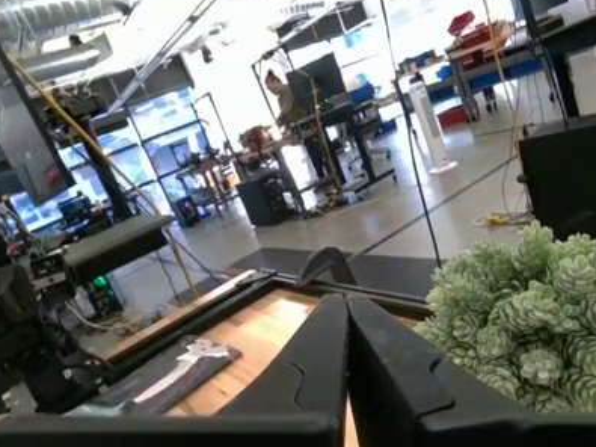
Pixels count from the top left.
**Is the spot at pixel (x=590, y=175) or is the spot at pixel (x=510, y=213) the farther one from the camera?**
the spot at pixel (x=510, y=213)

**Is the spot at pixel (x=589, y=207) less than 20 feet out from the lens? True or false?**
true

**Calculate the distance from the spot at pixel (x=530, y=376) to the spot at pixel (x=589, y=207). I need it in feet.**
approximately 7.8 feet

**I want to know how far the spot at pixel (x=403, y=428) is from the camera. I need it in feet.**
approximately 0.2 feet

**Tell me the distance from the viewpoint to the spot at pixel (x=530, y=376). I need it in feet.**
approximately 0.8 feet

**Is the spot at pixel (x=153, y=142) more than 9.8 feet from where the picture was taken? True or false?**
true

